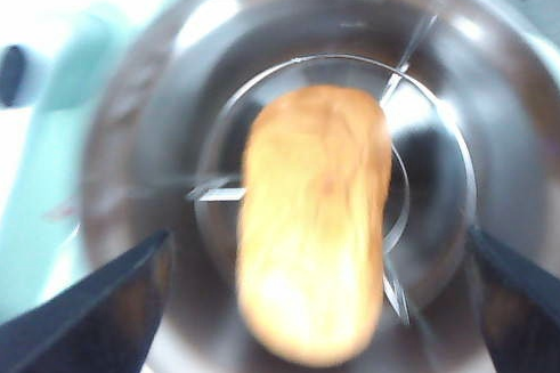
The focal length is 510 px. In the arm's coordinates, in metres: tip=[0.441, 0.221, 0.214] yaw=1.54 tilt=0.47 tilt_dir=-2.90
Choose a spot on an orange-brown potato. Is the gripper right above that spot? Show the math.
Orange-brown potato: at (313, 221)
Going straight down, the gripper lands at: (337, 227)
Gap right in the picture ≈ -0.007 m
Gap up in the picture ≈ 0.001 m
Picture right, in the arm's axes = (cos(yaw), sin(yaw)) = (cos(1.54), sin(1.54)) = (0.031, 1.000)
Picture up, in the arm's axes = (-sin(yaw), cos(yaw)) = (-1.000, 0.031)
Move = gap right × picture right + gap up × picture up = -0.007 × (0.031, 1.000) + 0.001 × (-1.000, 0.031) = (-0.001, -0.007) m
New position = tip + move = (0.441, 0.221) + (-0.001, -0.007) = (0.440, 0.214) m
Distance to move = √((-0.001)² + (-0.007)²) = 0.007 m
Lined up (within 0.02 m)? 0.007 < 0.02, so yes
